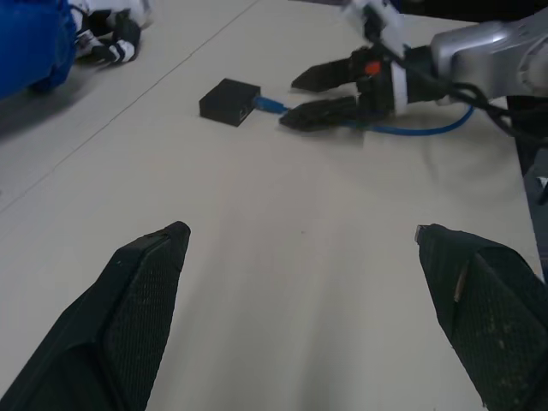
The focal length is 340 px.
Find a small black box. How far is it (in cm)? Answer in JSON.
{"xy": [227, 104], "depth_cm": 33.6}
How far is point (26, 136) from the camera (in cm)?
31.9
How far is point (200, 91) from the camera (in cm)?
37.6
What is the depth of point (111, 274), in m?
0.069
